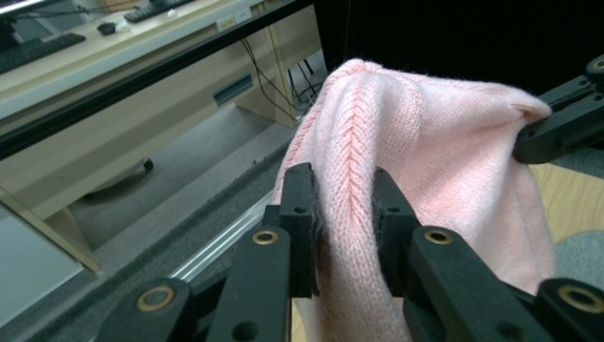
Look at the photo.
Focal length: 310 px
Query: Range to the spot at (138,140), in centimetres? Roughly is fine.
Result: 119
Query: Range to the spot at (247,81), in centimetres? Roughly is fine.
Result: 143
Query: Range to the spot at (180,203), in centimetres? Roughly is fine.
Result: 145
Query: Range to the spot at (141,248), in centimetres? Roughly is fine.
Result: 129
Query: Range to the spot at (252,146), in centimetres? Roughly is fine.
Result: 167
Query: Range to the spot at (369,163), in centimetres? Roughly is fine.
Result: 9
